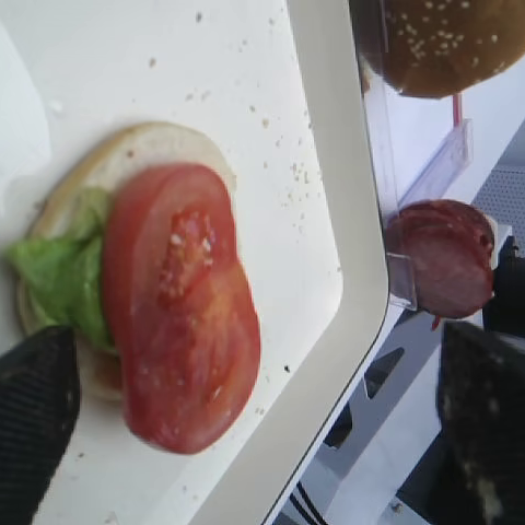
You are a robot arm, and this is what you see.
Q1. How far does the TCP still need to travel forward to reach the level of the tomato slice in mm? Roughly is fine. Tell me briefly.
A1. 35 millimeters ahead.

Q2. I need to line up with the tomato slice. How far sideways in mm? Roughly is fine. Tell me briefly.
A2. 23 millimeters to the left, roughly.

